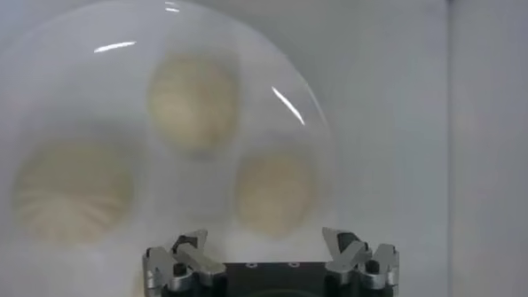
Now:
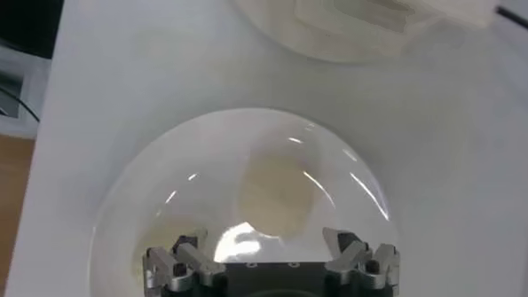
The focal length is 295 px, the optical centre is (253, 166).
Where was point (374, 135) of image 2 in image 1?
[292, 38]
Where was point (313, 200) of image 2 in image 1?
[239, 109]
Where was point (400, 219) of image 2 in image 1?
[330, 123]
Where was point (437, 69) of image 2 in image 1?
out of view
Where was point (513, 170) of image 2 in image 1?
[420, 69]
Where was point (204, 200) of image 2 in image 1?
[110, 119]
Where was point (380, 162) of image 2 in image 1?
[301, 66]
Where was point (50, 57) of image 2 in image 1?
out of view
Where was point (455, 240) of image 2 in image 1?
[382, 139]
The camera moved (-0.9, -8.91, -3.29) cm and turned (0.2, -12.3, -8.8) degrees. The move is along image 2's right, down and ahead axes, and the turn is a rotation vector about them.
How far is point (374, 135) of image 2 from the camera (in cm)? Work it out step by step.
In image 1: (292, 38)
Lens distortion: small
With the camera's turn undone = (292, 38) rotated by (-0.2, 12.3, 8.8) degrees = (380, 44)
Disparity in y = 44 - 135 = -91 px
Pixels from centre = 44 - 166 = -122 px
Depth = (focal length * move down - pixels from centre * move ahead) / disparity = (295 * (-8.91) - (-122) * (-3.29)) / (-91) = (-2628.45 - 401.38) / (-91) = -3029.83 / (-91) = 33.3 cm
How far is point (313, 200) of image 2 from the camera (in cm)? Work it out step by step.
In image 1: (239, 109)
Lens distortion: small
With the camera's turn undone = (239, 109) rotated by (-0.2, 12.3, 8.8) degrees = (312, 113)
Disparity in y = 113 - 200 = -87 px
Pixels from centre = 113 - 166 = -53 px
Depth = (focal length * move down - pixels from centre * move ahead) / disparity = (295 * (-8.91) - (-53) * (-3.29)) / (-87) = (-2628.45 - 174.37) / (-87) = -2802.82 / (-87) = 32.2 cm
